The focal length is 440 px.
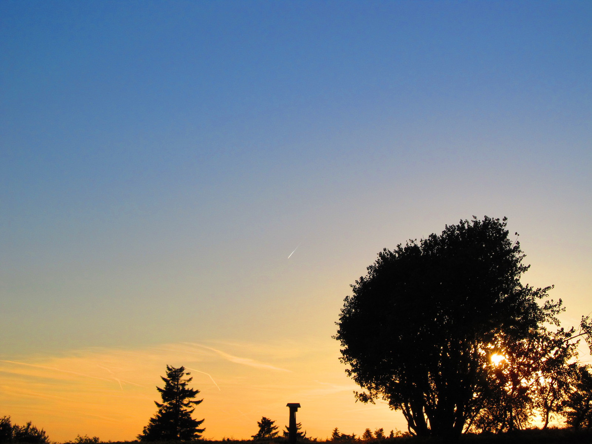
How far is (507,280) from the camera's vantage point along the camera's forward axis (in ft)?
111

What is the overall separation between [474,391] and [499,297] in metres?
7.31

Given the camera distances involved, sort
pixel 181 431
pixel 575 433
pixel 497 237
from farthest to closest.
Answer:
1. pixel 181 431
2. pixel 497 237
3. pixel 575 433

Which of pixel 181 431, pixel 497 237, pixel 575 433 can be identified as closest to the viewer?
pixel 575 433

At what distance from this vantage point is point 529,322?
108 feet

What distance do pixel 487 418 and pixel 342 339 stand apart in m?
12.8

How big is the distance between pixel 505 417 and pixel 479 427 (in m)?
2.13

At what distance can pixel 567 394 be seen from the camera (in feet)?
111

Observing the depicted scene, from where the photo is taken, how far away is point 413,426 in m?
36.2

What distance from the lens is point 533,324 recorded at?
3316 centimetres

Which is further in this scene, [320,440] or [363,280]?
[363,280]

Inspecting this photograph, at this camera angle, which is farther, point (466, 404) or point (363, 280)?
point (363, 280)

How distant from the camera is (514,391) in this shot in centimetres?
3262

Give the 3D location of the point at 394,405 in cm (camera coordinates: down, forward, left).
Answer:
(1567, 3725, -840)

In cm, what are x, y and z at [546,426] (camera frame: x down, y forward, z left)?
(1646, 3519, -2020)

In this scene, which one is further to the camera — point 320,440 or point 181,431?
point 181,431

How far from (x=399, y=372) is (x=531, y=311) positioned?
1125 centimetres

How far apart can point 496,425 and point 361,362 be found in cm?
1118

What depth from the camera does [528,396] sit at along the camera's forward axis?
108ft

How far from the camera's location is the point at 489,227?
117 ft

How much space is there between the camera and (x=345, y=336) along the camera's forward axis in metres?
38.0

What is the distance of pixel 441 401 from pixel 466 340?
529 centimetres

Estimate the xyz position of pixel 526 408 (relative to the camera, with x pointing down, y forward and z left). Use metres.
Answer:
(14.35, 33.66, -17.74)
